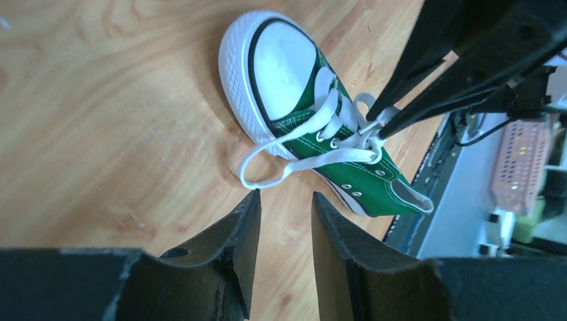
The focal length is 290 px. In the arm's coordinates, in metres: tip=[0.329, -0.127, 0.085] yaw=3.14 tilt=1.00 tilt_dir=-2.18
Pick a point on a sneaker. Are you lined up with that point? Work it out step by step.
Sneaker: at (300, 117)
Going straight down, the gripper lands at: (210, 175)
Error right in the image ≈ 0.046 m
Error up in the image ≈ 0.042 m
Image right, in the arm's axes = (cos(yaw), sin(yaw)) = (cos(3.14), sin(3.14)) = (-1.000, 0.002)
Image up, in the arm's axes = (-sin(yaw), cos(yaw)) = (-0.002, -1.000)
Move = error right · image right + error up · image up = 0.046 · (-1.000, 0.002) + 0.042 · (-0.002, -1.000) = (-0.046, -0.042) m
Goal = tip + move = (0.329, -0.127) + (-0.046, -0.042) = (0.283, -0.169) m
Length of the move = √((-0.046)² + (-0.042)²) = 0.062 m
Lined up (within 0.02 m)? 0.062 ≥ 0.02, so no
